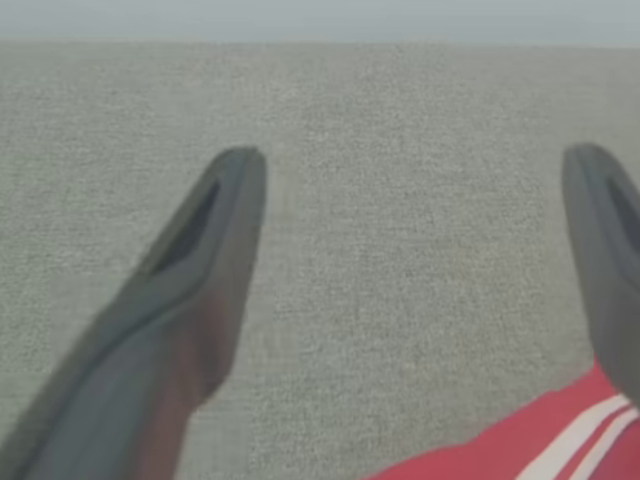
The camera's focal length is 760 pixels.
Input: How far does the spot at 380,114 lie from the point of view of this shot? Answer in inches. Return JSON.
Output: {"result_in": 15.7}
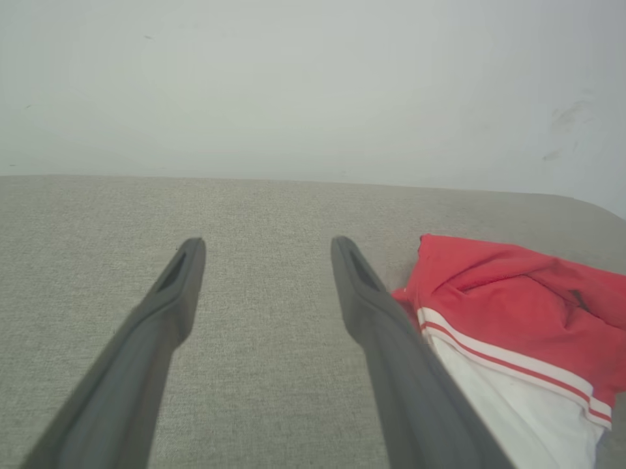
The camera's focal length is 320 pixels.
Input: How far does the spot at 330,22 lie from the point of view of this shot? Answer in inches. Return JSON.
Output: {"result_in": 19.8}
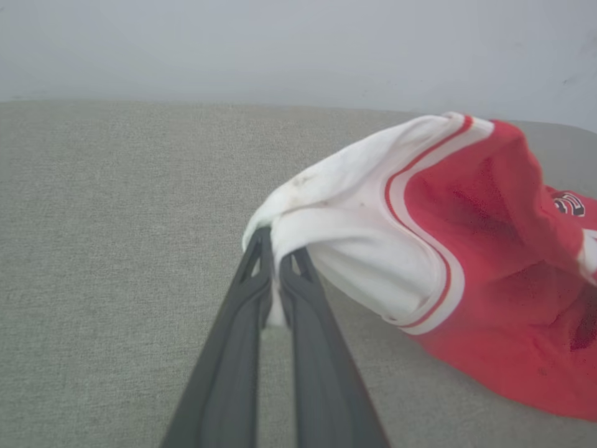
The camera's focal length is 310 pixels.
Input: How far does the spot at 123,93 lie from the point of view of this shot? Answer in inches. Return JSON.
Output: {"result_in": 19.5}
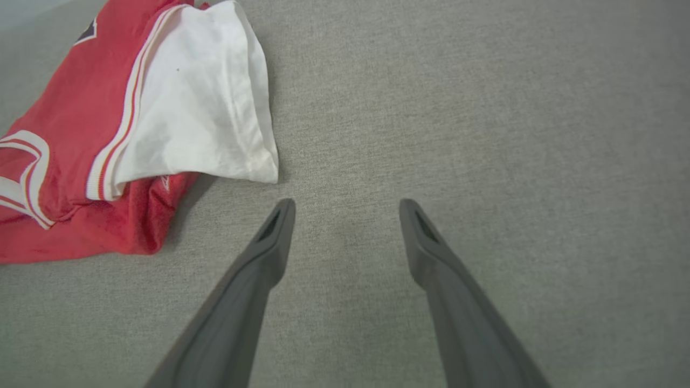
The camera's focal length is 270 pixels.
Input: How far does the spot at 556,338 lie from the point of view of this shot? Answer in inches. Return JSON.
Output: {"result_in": 5.2}
